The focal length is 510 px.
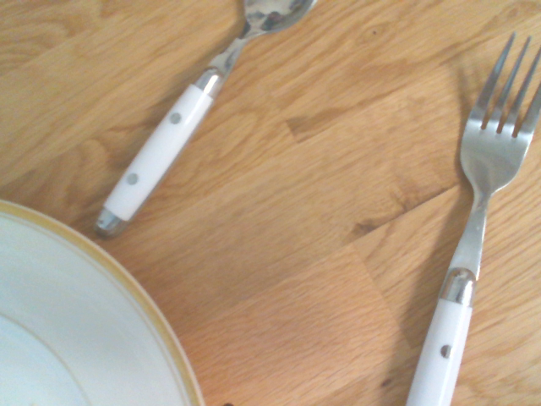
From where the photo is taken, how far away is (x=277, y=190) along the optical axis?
229mm

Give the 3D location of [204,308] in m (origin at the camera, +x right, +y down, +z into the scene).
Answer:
(-0.029, 0.048, 0.222)

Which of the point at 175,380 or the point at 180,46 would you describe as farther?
the point at 180,46

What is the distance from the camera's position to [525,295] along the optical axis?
0.216 metres

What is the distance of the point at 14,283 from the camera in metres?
0.212

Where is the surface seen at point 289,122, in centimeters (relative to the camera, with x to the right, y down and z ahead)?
(0.8, -3.5, 23.3)

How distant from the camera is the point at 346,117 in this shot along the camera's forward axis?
0.760ft

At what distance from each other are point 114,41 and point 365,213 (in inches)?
5.63

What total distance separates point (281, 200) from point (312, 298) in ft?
0.146

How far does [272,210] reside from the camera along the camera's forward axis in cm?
22.7

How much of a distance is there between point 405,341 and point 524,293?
0.054 m

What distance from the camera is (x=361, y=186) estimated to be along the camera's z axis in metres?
0.226

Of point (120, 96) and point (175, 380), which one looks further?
point (120, 96)

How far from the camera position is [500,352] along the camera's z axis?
8.38 inches

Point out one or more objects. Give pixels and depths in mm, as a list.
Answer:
- fork [473,253]: 211 mm
- round cream plate [68,330]: 210 mm
- white-handled spoon [161,152]: 219 mm

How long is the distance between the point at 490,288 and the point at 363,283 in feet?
0.172

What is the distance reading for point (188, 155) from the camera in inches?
9.20
